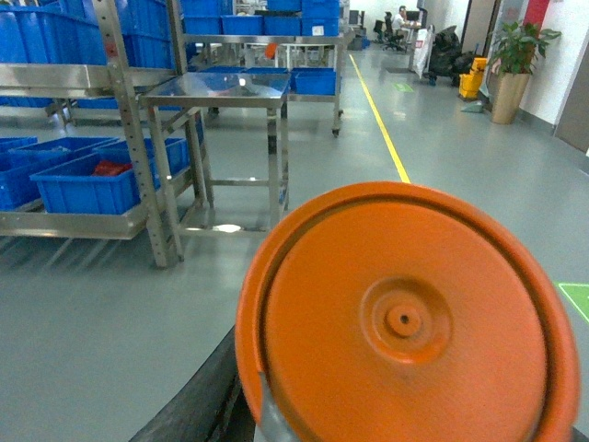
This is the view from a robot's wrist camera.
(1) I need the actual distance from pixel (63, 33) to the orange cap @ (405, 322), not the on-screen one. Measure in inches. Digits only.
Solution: 59.0
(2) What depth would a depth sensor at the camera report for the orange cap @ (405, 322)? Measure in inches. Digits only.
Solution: 2.9
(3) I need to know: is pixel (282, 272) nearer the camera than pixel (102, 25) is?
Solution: Yep.
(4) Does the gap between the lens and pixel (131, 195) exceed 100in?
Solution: Nope.
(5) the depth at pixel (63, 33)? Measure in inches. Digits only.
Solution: 46.3
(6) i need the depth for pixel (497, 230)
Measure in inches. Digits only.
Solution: 2.7
